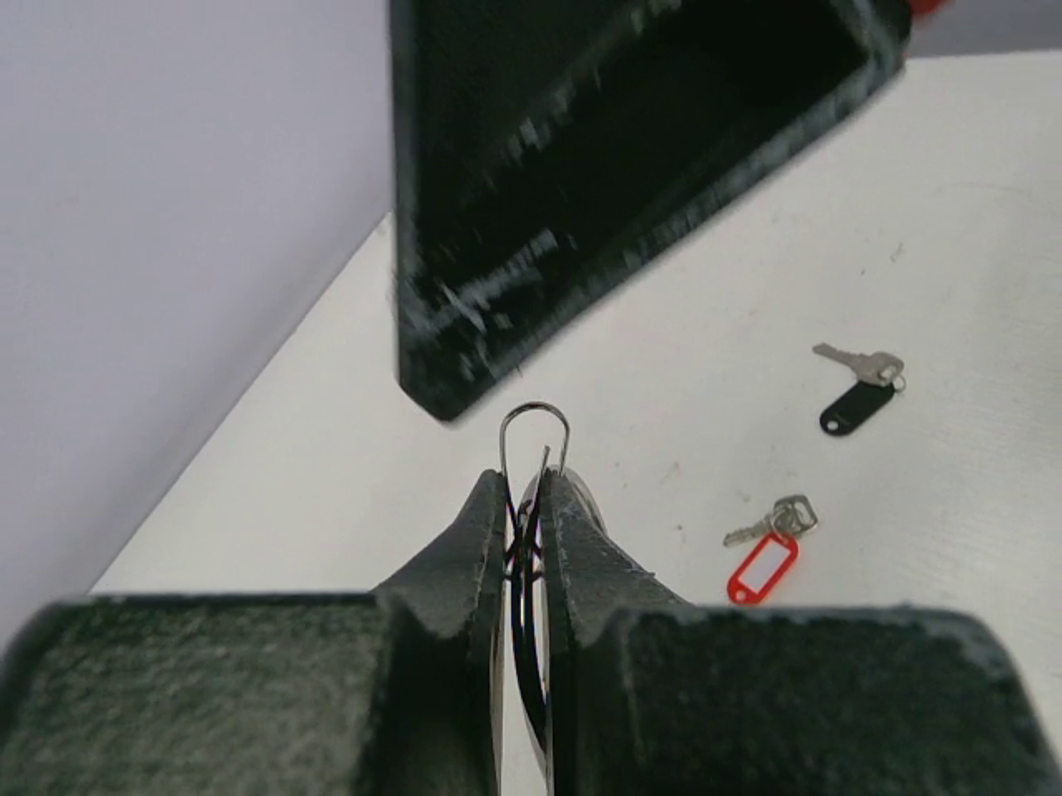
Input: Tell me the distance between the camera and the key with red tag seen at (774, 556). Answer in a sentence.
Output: The key with red tag seen at (774, 556) sits 35.8 cm from the camera.
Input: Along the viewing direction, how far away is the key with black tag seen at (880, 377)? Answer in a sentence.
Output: The camera is separated from the key with black tag seen at (880, 377) by 38.4 cm.
